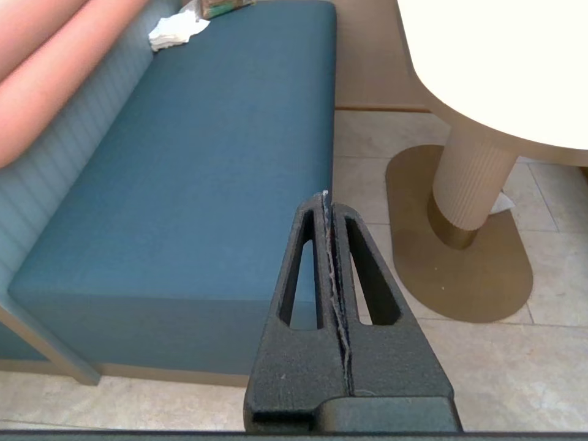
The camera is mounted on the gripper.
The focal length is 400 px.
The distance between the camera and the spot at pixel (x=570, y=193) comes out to one hundred thirty-eight centimetres.
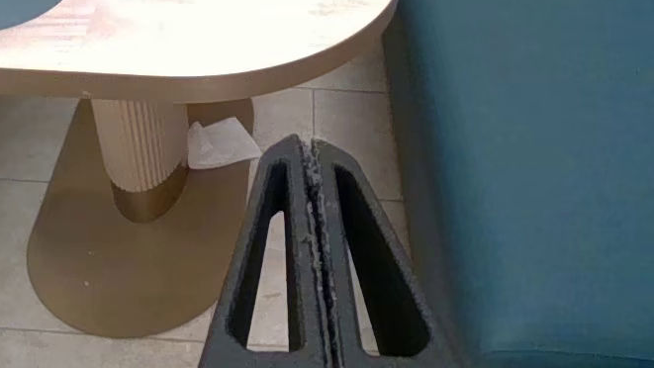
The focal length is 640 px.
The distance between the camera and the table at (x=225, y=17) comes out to thirty-eight centimetres.
